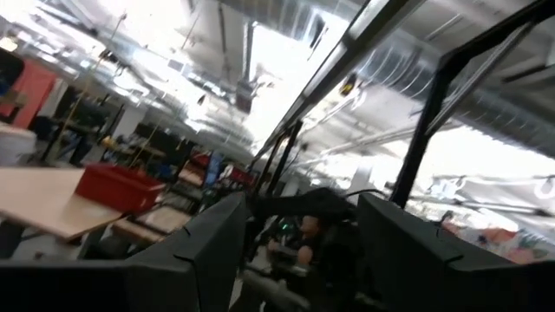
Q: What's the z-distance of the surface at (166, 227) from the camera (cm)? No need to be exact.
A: ~191 centimetres
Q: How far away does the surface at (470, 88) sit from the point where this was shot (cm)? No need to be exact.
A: ~68 centimetres
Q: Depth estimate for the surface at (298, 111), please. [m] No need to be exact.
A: ~3.24 metres
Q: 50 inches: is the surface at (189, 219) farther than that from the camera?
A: yep
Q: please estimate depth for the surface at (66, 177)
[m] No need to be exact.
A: ~2.10 metres
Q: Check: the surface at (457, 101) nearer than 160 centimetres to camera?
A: yep
